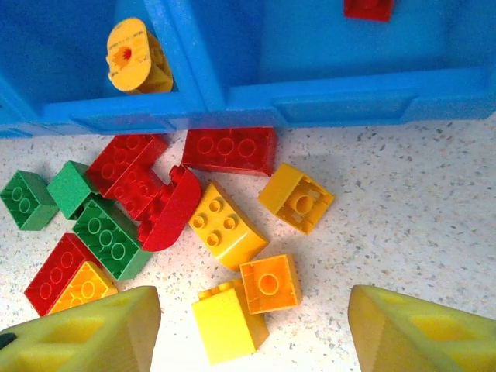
* **in-plane offset from the gripper axis to the smooth yellow block at (233,333):** 1.1 cm to the left / 8.4 cm down
* **the yellow lego at (291,195) left-right offset from the fingertips:** 2.5 cm to the right
* **lateral move to align with the green lego at (26,198):** 20.0 cm to the left
* **the green lego at (26,198) depth along approach from fingertips:** 16.7 cm
* **forward distance from the jaw tips along the gripper's pointing direction to the smooth yellow block at (233,333):** 5.5 cm
* **axial distance tip to the yellow lego at (291,195):** 10.0 cm
